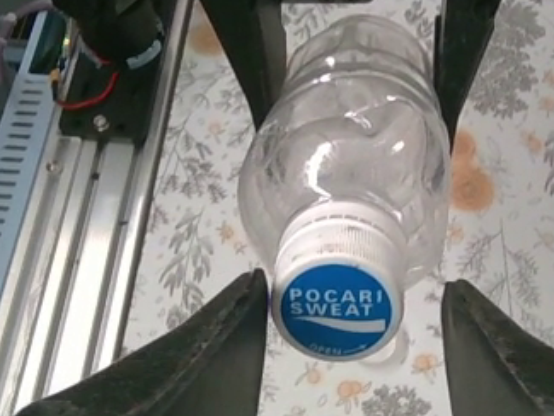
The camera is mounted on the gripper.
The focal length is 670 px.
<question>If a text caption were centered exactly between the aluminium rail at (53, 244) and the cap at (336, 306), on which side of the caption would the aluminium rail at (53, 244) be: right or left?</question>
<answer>Left</answer>
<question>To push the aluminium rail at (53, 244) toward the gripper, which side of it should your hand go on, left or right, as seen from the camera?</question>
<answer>Left</answer>
